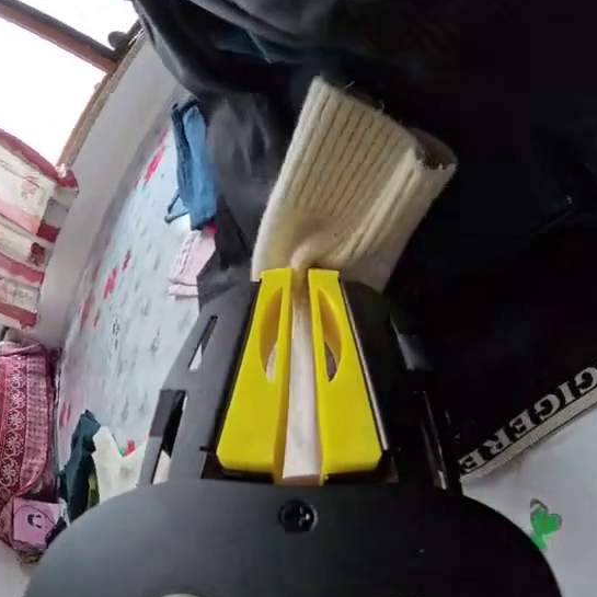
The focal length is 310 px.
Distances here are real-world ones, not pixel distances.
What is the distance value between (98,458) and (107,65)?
1.559 m

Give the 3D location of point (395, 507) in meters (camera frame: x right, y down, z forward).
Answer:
(0.018, 0.038, 0.047)

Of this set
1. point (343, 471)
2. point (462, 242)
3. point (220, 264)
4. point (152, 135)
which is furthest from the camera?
point (152, 135)

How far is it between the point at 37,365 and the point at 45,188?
0.959 metres

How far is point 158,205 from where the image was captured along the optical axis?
0.804 metres

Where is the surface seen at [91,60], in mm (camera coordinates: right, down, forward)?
(-937, -1064, 935)

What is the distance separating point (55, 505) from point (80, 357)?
669mm

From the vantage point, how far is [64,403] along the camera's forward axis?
111.8 centimetres

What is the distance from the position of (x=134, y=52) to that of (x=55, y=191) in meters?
0.769

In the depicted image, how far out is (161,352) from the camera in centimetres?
49.4

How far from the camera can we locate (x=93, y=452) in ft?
1.945

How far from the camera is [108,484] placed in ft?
1.610

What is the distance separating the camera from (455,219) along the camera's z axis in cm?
13.9

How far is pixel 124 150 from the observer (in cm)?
127.5

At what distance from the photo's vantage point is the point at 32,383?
1220 mm

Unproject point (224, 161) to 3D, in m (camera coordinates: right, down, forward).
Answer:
(-0.068, -0.125, 0.259)

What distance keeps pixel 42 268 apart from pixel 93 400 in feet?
3.266

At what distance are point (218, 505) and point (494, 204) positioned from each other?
0.156 metres

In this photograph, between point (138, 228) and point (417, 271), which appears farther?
point (138, 228)

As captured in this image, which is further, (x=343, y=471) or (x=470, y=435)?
(x=470, y=435)

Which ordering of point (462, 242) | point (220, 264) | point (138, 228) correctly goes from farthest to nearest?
point (138, 228), point (220, 264), point (462, 242)

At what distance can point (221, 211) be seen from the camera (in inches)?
13.70
